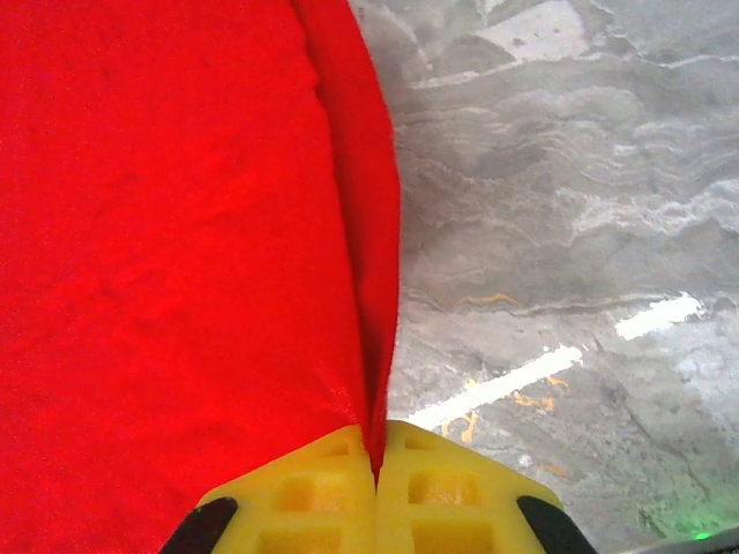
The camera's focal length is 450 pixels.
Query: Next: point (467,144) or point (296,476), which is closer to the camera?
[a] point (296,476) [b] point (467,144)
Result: a
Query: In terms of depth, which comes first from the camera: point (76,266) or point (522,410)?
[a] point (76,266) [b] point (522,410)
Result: b
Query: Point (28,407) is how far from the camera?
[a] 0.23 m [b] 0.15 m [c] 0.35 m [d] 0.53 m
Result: a
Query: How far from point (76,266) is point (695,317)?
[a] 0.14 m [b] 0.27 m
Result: b
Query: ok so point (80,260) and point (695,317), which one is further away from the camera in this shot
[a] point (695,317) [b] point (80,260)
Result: b
